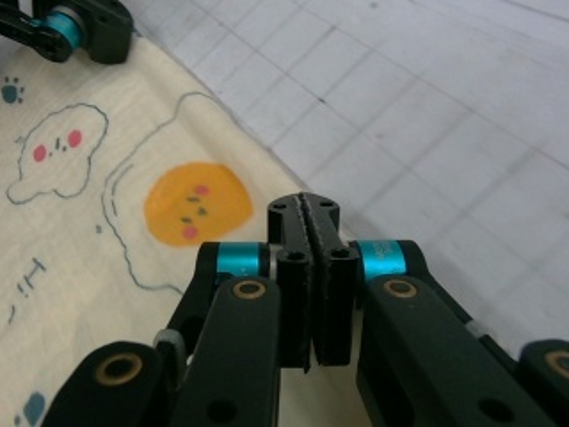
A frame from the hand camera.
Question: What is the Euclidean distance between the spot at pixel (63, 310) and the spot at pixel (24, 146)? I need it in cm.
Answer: Around 9.1 centimeters

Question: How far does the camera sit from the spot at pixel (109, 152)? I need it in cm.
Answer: Around 15.7 centimeters

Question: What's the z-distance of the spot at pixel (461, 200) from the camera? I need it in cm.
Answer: Around 10.3 centimeters

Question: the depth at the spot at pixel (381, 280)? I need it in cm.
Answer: Around 7.1 centimeters

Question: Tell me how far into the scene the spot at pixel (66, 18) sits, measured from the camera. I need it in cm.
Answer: Around 15.3 centimeters

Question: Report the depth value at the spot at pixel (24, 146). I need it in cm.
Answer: Around 17.6 centimeters

